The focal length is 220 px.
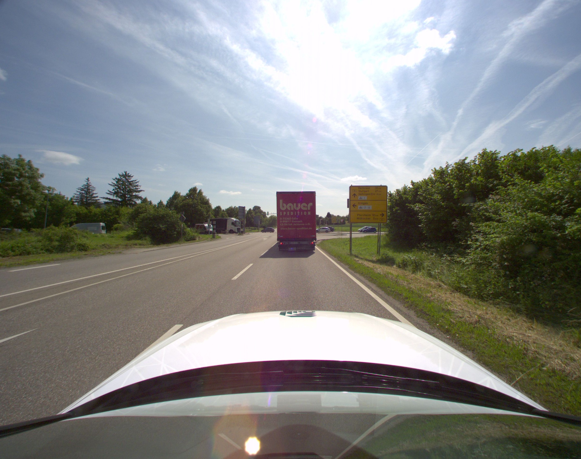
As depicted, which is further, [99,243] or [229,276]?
[99,243]

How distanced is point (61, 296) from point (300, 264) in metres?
7.04

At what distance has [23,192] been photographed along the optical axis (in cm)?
2021

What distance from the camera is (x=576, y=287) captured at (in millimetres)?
4138

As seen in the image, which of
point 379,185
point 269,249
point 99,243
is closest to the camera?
point 379,185

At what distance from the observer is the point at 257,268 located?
334 inches

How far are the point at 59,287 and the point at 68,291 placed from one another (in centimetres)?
83

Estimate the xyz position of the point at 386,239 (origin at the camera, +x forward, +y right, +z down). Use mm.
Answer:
(21360, 9086, 1064)

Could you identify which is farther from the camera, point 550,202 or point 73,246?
point 73,246

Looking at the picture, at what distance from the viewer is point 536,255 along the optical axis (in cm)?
491

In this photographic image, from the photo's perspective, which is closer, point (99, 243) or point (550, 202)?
point (550, 202)

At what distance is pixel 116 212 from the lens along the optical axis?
4472 centimetres

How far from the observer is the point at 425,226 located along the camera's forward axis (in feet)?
38.3

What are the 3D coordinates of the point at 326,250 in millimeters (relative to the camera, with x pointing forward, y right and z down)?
(14599, 2170, 1490)

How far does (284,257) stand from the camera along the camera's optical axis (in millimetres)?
11564

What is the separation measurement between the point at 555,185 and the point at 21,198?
37.0 m

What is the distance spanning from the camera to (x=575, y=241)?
184 inches

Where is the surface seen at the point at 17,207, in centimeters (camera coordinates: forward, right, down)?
(2058, -2624, -194)

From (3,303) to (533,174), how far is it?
15.7 meters

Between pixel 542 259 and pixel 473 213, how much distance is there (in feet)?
13.0

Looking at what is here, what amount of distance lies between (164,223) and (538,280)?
31508mm

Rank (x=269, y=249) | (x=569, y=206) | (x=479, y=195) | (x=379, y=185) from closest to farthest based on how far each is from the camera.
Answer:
(x=569, y=206) < (x=479, y=195) < (x=379, y=185) < (x=269, y=249)

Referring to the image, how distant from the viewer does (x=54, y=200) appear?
31.7 meters
